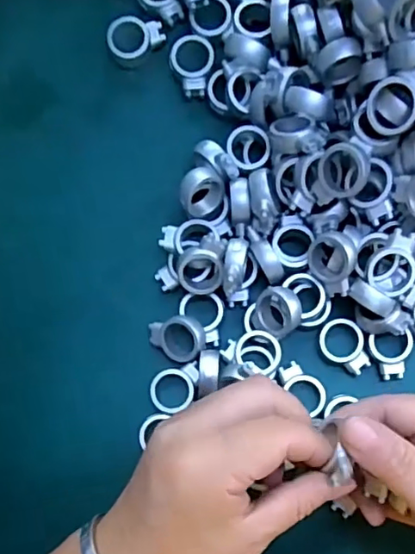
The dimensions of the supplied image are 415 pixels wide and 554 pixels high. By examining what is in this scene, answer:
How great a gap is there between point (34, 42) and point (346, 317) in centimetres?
24.9

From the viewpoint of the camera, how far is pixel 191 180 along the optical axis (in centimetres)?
33.0

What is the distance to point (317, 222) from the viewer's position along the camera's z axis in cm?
32.1

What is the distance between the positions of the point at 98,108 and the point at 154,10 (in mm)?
66

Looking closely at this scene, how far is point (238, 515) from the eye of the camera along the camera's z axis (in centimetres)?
21.2

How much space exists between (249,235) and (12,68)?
0.576ft

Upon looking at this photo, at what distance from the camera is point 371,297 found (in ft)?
0.99

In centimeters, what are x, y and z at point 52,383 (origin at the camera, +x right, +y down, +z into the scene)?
(-9.2, 6.7, 33.1)

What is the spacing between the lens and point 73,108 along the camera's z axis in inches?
14.75

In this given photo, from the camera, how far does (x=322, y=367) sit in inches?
12.49

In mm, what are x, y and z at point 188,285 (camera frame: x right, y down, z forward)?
(-10, 9, 324)

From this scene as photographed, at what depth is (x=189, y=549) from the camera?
205 millimetres

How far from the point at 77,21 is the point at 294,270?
205 mm

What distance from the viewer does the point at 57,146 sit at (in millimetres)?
370

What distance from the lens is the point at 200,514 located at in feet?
0.67

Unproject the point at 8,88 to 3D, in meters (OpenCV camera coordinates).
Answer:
(-0.117, -0.105, 0.376)
